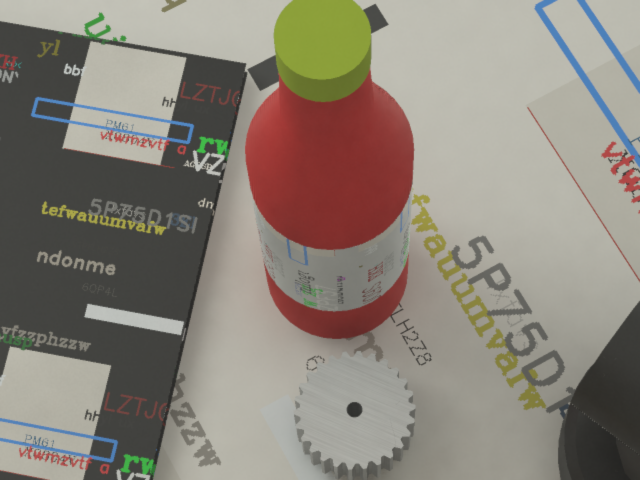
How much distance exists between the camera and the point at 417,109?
811mm

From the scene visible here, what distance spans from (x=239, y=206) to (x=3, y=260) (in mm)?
103

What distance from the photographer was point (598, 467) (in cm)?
72.1

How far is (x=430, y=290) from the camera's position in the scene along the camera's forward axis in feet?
2.570

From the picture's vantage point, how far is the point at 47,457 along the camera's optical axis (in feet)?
2.474

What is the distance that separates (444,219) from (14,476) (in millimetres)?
210

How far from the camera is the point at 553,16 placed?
824mm

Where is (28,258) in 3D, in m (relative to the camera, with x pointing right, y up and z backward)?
(-0.123, -0.008, -0.783)

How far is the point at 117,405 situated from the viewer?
0.760m

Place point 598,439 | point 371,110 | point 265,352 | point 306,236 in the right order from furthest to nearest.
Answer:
1. point 265,352
2. point 598,439
3. point 306,236
4. point 371,110

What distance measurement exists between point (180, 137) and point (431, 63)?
116mm

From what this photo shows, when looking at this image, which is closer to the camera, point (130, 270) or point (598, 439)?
point (598, 439)

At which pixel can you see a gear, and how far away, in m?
(348, 399), 0.744 m

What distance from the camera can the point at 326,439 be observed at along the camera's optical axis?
0.739 meters

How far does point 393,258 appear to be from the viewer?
2.333ft

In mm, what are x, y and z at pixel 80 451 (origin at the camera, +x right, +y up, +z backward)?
(-97, -86, -755)

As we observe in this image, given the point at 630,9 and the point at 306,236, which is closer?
the point at 306,236

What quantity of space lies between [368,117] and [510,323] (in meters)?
0.193
